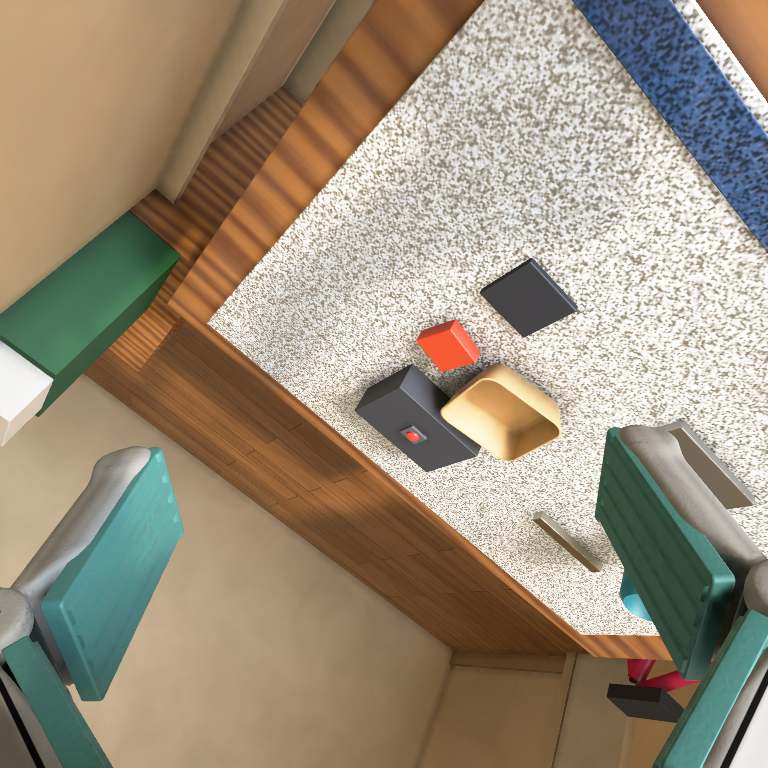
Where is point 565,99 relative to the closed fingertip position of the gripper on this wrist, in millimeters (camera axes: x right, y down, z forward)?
(156, -266, 373)

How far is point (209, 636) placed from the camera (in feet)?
10.464

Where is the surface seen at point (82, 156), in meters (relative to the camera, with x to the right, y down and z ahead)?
(-0.359, -0.271, 0.703)

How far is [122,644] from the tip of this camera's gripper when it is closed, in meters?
0.061

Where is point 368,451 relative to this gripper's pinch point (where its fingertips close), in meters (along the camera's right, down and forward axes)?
(-0.029, 0.101, 0.940)

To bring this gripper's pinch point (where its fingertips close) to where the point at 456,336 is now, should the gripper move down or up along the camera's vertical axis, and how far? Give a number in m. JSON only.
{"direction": "up", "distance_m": 0.081}

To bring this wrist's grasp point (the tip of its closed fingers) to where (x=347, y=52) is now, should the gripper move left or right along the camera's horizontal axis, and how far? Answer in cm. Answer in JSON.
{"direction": "left", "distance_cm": 3.5}

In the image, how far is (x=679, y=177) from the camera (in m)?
0.515

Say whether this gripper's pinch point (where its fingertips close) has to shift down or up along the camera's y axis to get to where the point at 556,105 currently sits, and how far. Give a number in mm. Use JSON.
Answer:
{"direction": "up", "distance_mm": 264}

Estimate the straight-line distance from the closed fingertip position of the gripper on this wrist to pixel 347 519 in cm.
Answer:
315.1

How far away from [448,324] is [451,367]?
6.5 centimetres

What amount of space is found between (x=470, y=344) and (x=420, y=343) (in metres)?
0.065

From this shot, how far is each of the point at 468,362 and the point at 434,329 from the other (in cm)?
6.1

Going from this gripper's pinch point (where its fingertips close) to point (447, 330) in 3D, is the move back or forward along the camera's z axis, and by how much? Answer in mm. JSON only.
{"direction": "forward", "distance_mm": 603}

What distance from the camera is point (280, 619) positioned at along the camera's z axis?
135.39 inches

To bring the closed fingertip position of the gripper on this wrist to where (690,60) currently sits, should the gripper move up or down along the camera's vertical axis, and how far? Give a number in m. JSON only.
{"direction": "up", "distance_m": 0.267}

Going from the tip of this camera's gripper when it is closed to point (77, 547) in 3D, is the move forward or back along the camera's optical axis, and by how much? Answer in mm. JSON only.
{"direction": "back", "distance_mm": 34}

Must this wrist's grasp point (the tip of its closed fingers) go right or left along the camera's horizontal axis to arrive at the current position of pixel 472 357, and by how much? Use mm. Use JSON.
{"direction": "right", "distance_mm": 113}

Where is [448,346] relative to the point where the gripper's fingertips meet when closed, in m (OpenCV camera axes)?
(0.082, -0.070, 0.622)

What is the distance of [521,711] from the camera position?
10.899 feet
